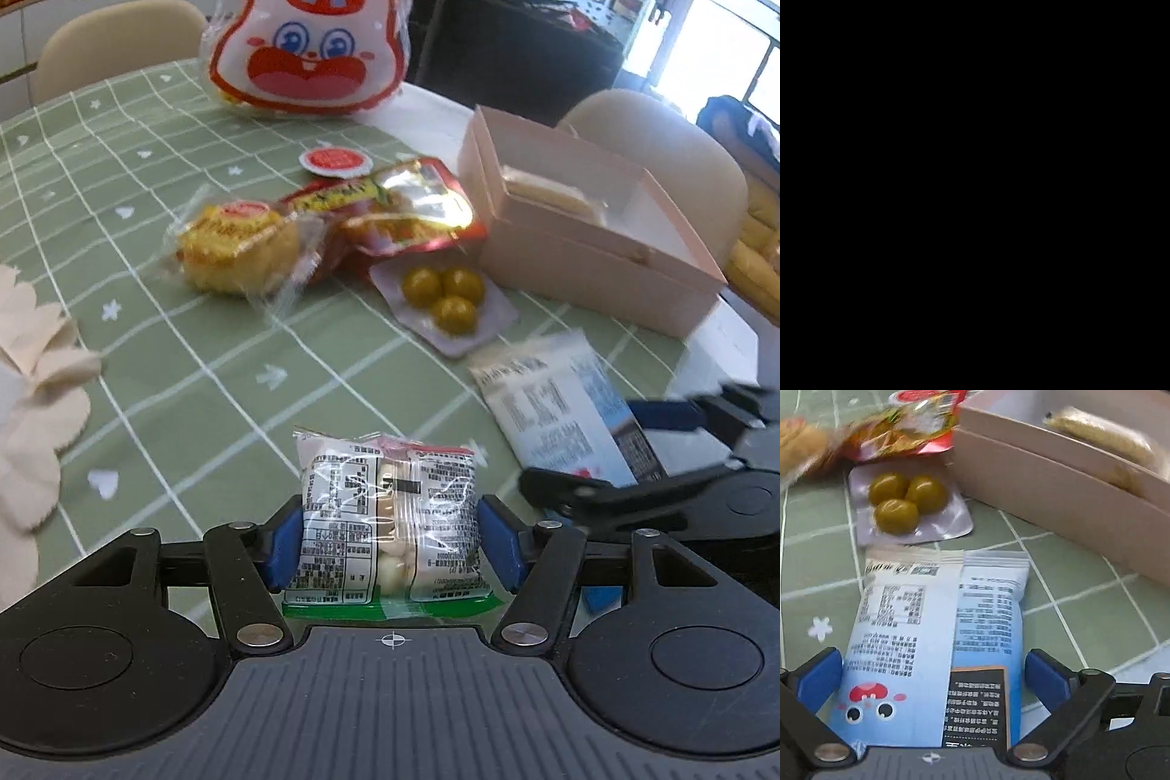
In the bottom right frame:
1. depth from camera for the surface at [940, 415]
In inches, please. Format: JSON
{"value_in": 9.1}
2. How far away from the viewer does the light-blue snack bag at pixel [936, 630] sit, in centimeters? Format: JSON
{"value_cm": 13.7}
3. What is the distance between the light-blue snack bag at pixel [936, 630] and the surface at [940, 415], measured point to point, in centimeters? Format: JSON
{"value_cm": 17.4}
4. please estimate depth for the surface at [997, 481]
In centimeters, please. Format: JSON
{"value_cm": 21.3}
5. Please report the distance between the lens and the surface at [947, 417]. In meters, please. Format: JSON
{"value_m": 0.227}
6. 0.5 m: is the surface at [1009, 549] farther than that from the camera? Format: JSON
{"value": false}
